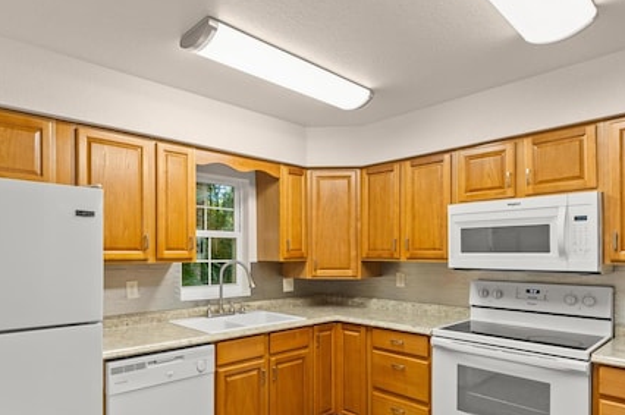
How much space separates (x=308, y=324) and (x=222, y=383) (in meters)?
0.77

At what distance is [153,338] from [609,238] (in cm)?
248

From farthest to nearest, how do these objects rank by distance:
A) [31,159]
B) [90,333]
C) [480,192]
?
[480,192] → [31,159] → [90,333]

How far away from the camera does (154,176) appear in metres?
2.47

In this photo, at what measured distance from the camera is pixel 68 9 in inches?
68.7

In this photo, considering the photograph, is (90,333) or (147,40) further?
(147,40)

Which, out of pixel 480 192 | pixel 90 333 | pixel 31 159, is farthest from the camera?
pixel 480 192

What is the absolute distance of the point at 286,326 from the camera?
273 centimetres

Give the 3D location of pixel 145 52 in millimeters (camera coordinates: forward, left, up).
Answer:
(2131, 851, 780)

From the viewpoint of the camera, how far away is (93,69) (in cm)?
222

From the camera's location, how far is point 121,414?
1854mm

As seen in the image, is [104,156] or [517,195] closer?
[104,156]

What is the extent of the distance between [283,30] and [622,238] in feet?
6.58

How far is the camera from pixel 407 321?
2.95 metres

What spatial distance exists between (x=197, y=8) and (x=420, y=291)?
2552mm

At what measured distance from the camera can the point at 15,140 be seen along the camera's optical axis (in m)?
1.94

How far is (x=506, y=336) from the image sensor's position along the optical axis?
241 cm

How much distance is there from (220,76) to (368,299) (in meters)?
2.21

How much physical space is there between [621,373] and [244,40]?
90.6 inches

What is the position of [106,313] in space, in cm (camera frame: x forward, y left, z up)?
(243, 128, -65)

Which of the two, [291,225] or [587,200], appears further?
[291,225]

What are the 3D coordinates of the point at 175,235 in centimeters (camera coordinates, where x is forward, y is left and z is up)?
(254, 86, -18)

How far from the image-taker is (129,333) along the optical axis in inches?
90.7
